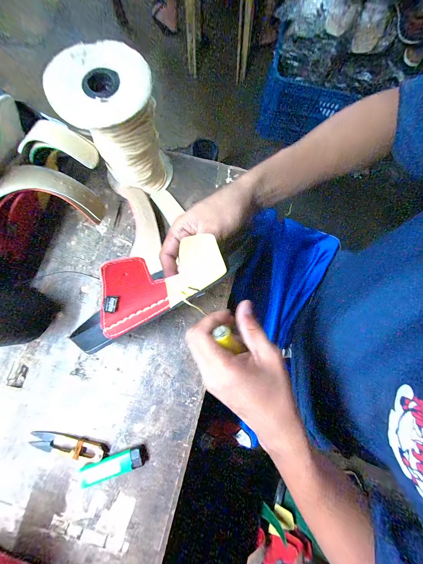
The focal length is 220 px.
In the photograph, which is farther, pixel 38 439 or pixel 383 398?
pixel 383 398

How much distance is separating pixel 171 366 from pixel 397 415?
0.897ft

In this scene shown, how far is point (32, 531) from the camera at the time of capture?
0.877 feet

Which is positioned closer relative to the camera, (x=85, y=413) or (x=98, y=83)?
(x=98, y=83)

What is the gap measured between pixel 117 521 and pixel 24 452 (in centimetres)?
14.9

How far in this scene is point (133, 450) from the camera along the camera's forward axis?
281 mm

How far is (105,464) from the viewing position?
275 mm

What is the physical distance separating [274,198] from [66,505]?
1.538 feet

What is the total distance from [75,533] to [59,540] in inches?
0.79

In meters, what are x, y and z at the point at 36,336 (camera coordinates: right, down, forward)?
(-0.247, 0.077, 0.306)

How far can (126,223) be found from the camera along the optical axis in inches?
13.42

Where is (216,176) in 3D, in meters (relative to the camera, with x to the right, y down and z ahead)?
(0.009, -0.172, 0.354)

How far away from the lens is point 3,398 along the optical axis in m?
0.297

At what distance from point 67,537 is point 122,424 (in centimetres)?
13.9

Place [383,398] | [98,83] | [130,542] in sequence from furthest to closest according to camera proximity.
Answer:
[383,398]
[130,542]
[98,83]

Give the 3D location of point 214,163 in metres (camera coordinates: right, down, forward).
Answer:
(0.006, -0.195, 0.357)

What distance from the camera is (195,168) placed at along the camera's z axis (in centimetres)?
35.9

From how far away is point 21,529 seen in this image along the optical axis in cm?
26.7

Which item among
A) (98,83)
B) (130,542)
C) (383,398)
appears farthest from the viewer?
(383,398)

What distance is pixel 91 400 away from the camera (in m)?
0.296

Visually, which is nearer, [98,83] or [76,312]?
[98,83]

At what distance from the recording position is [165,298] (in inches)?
9.17

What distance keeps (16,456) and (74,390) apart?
10.4 centimetres
